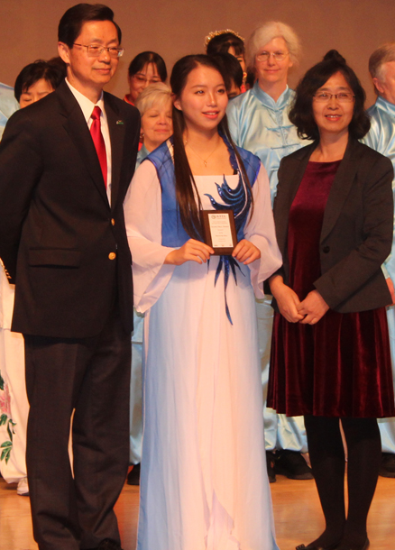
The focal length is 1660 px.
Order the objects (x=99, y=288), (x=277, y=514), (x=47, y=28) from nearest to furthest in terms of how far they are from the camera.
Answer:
(x=99, y=288)
(x=277, y=514)
(x=47, y=28)

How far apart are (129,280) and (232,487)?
0.73m

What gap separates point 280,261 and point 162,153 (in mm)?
527

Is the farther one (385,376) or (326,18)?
(326,18)

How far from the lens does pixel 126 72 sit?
438 inches

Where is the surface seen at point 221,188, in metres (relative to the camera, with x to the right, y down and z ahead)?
(0.08, -0.27, 5.29)

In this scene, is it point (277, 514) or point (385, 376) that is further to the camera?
point (277, 514)

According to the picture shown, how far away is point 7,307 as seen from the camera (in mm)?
6876

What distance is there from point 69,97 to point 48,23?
5.69m

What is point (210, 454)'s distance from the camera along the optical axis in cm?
524

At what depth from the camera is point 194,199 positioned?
5.20 metres

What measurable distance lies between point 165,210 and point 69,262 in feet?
1.59

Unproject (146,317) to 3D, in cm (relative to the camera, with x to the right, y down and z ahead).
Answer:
(-17, 14, 541)

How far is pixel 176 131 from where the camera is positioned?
17.6ft

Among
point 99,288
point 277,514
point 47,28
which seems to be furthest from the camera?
point 47,28

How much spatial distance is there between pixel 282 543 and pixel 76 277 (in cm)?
136

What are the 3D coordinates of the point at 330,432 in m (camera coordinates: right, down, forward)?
(0.43, 0.51, 5.42)

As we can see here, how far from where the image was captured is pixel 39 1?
413 inches

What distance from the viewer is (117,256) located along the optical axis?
5.08m

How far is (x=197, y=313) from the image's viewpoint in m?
5.24

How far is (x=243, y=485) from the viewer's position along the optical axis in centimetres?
523

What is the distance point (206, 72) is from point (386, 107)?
232 cm

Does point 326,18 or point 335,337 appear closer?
point 335,337
